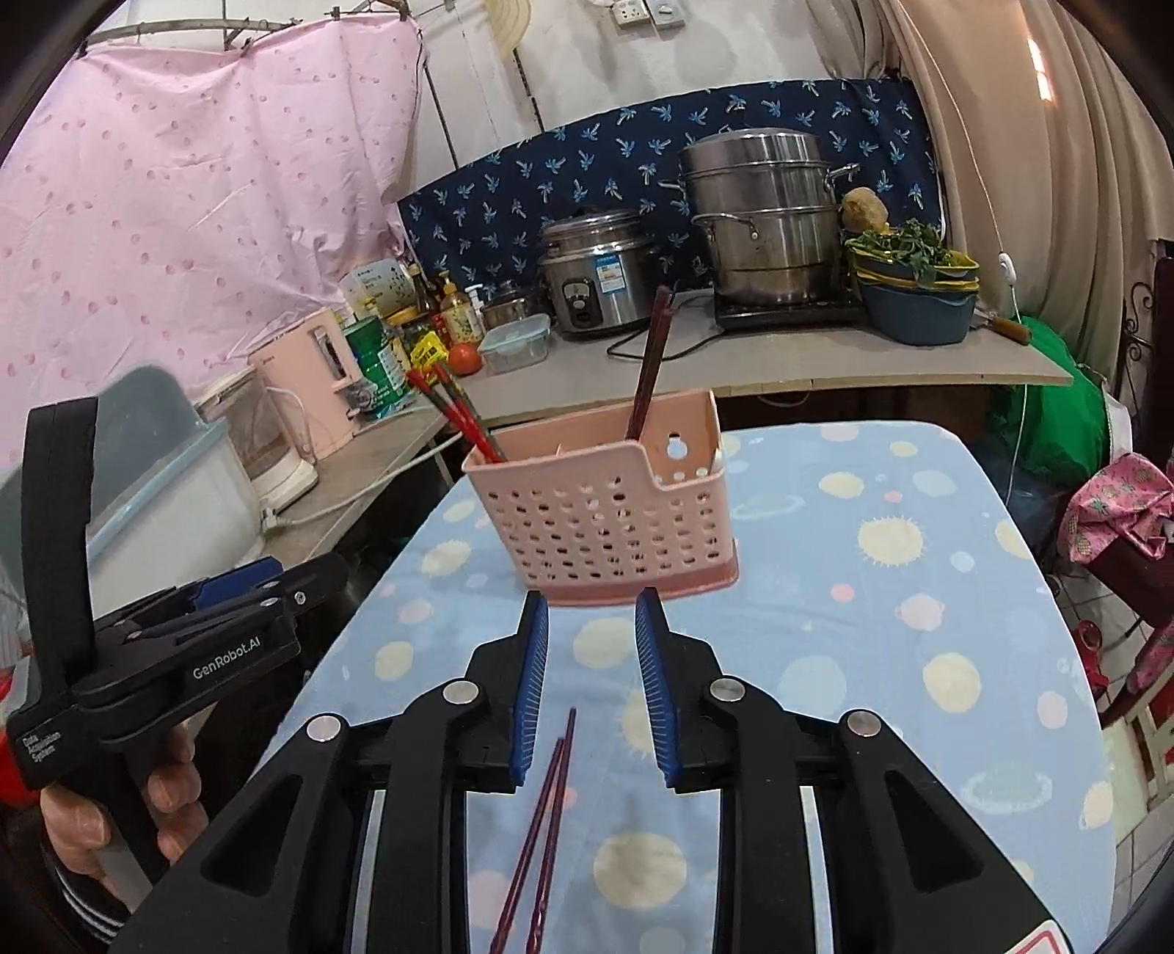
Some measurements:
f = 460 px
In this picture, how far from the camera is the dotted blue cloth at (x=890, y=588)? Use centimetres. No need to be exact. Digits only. 29
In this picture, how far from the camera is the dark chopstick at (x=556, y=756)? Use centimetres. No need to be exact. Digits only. 27
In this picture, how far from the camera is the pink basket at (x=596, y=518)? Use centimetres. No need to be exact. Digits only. 33
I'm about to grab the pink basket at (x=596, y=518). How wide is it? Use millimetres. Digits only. 178
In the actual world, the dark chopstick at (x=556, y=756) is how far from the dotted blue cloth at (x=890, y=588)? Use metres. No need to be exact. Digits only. 0.27
